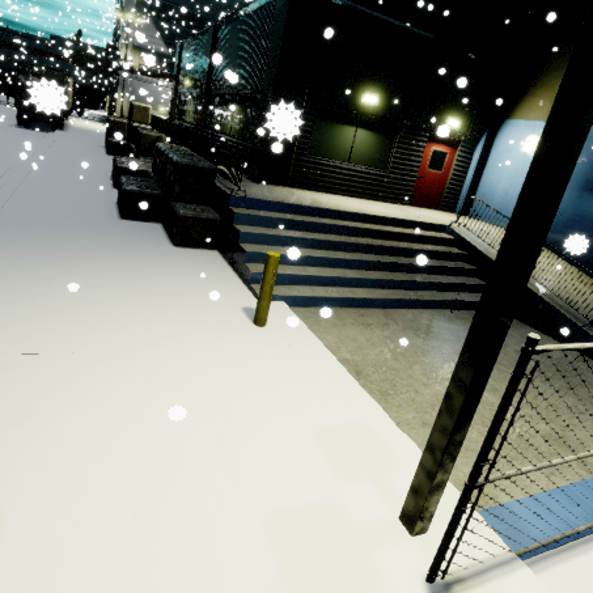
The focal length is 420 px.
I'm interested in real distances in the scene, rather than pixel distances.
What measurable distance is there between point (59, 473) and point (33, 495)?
234mm

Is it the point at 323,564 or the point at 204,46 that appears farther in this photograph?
the point at 204,46

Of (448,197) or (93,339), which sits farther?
(448,197)

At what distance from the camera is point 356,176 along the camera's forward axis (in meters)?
13.2

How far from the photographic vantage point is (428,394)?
5964 millimetres

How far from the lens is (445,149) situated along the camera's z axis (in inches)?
564

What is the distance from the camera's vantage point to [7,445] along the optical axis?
3.48 metres

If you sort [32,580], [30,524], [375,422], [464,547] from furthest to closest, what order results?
[375,422]
[464,547]
[30,524]
[32,580]

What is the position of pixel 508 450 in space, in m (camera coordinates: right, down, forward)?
(2.53, 1.83, 5.15)

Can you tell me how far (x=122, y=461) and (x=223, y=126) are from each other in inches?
585

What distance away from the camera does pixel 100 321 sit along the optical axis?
18.5 feet

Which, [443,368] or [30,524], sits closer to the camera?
[30,524]

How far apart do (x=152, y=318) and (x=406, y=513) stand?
410 centimetres

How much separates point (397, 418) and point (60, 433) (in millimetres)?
3664

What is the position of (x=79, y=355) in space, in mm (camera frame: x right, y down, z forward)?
(-2491, 664, 4822)

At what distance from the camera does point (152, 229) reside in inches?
402

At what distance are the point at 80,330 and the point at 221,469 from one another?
2.82 metres

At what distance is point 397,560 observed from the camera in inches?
130

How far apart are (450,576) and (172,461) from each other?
238 centimetres

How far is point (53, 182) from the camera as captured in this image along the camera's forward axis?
41.7 feet

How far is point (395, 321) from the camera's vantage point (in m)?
8.29

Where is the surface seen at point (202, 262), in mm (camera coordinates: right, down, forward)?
(-1976, -731, 8732)

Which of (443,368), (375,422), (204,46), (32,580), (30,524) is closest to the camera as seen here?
(32,580)
